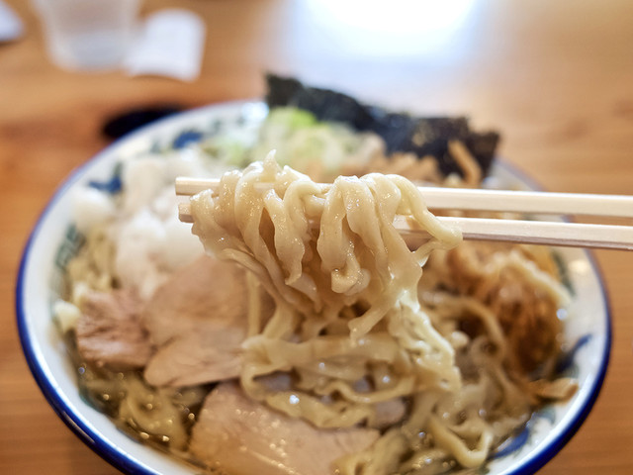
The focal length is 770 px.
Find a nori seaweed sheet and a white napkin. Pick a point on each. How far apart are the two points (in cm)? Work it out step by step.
Nori seaweed sheet: at (387, 124), depth ≈ 34.1 cm
White napkin: at (168, 46), depth ≈ 41.6 cm
Offset in the image plane ≈ 12.3 cm
Depth offset = 41.6 - 34.1 = 7.5 cm
Total distance = √(offset in the image plane² + depth offset²) = √(12.3² + 7.5²) = 14.4 cm
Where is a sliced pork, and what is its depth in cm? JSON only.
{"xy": [198, 324], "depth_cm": 25.5}
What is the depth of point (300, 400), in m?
0.24
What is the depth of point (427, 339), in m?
0.24
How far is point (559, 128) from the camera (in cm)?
38.0
